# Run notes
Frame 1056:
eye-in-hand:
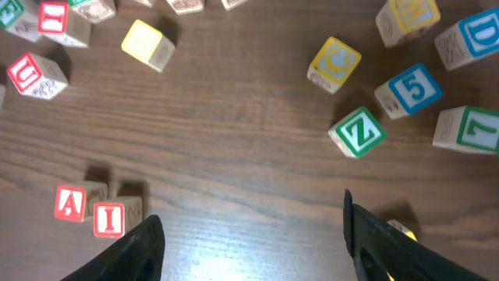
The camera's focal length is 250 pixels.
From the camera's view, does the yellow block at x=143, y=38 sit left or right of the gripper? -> Left.
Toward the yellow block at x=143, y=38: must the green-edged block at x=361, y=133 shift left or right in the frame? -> Left.
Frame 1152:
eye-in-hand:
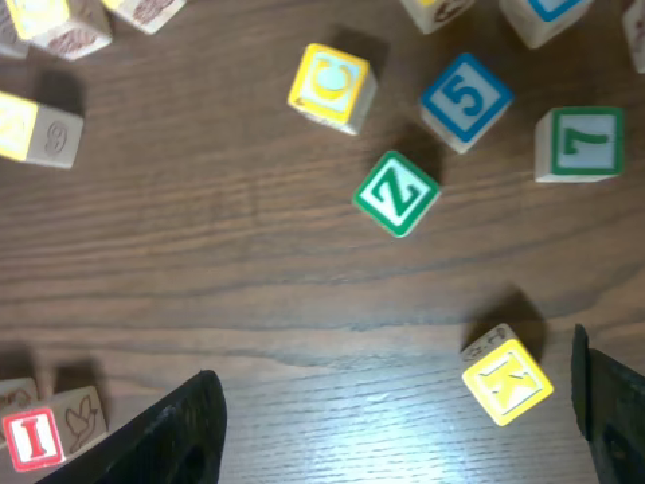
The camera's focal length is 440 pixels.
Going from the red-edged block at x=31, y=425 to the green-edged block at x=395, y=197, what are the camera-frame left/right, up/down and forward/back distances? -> Right by 188 mm, up by 115 mm and back by 26 mm.
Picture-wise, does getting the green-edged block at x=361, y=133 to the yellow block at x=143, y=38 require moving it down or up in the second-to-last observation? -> Up.
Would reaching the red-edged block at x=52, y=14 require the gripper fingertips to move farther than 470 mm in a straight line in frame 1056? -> No.
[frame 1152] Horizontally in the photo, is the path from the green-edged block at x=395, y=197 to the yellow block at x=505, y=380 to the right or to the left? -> Right.
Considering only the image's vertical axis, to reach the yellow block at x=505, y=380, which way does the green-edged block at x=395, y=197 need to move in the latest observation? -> Down.
